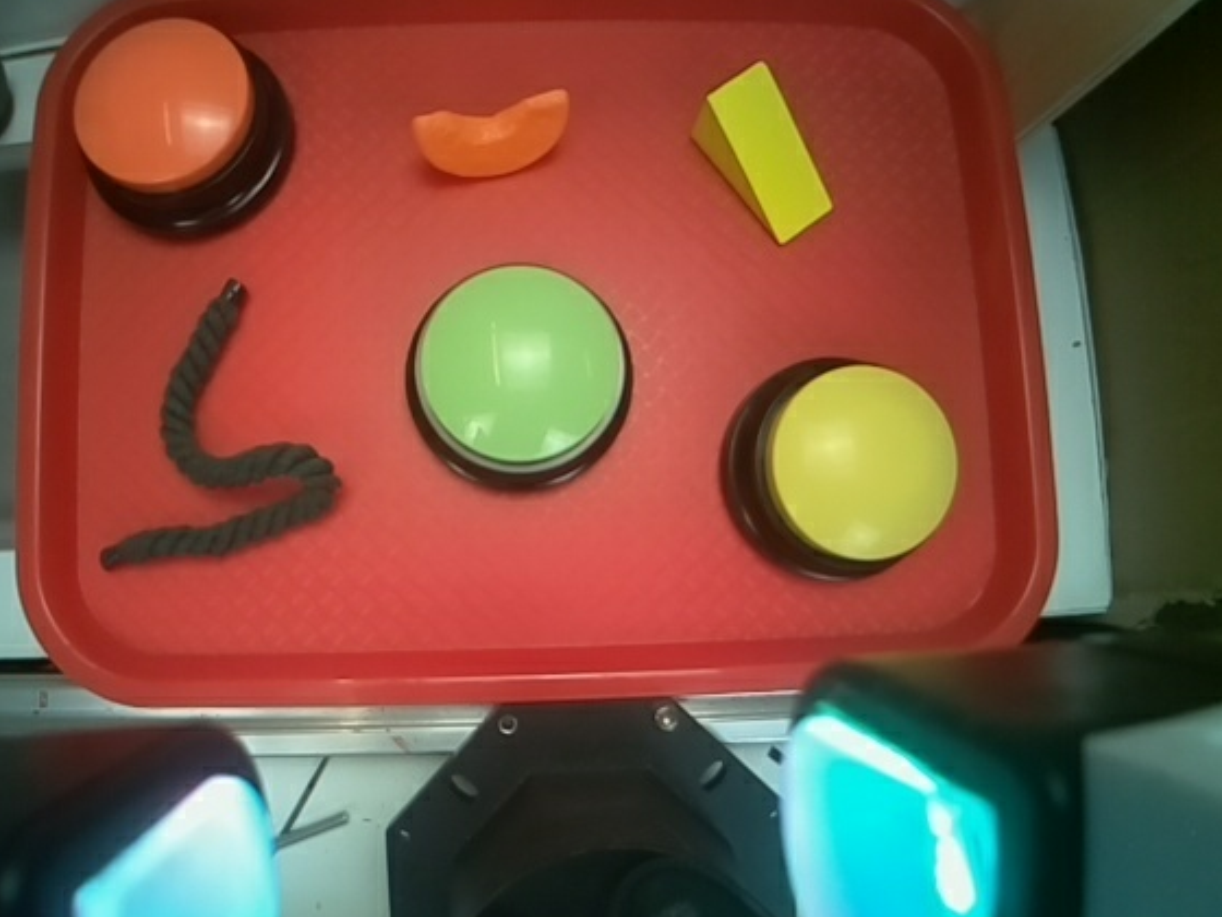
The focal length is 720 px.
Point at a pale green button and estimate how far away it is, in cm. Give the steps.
Position in the image: (520, 372)
Edges: (519, 267), (519, 487)
Apparent size = 487 - 267 = 220 px
True size ≈ 8.5 cm
Depth = focal length × true size / apparent size = 720 × 8.5 / 220 = 27.8 cm
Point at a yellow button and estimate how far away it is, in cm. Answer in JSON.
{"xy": [858, 463], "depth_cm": 26.7}
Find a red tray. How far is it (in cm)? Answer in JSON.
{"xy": [529, 638], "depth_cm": 29.5}
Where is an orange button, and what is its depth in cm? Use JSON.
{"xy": [166, 103], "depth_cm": 26.6}
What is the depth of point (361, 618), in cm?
29.4
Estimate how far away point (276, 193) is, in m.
0.302
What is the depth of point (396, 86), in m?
0.304
